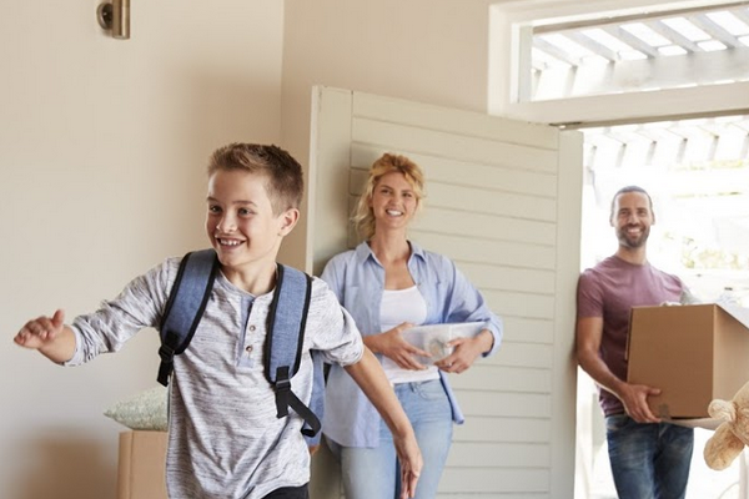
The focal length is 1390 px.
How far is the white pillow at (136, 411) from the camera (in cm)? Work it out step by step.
Opposite edges: (105, 411), (167, 411)
True span: about 18.7 cm
Apparent span = 167 - 105 = 62 px
Depth = focal length * true span / apparent span = 1390 * 18.7 / 62 = 419.2 cm
